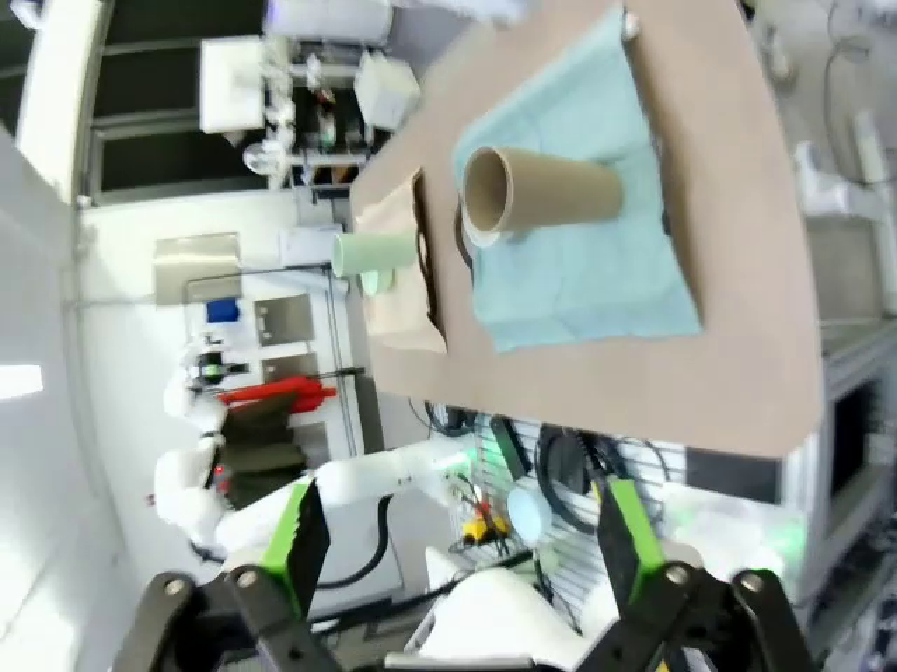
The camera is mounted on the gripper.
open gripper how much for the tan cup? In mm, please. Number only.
70
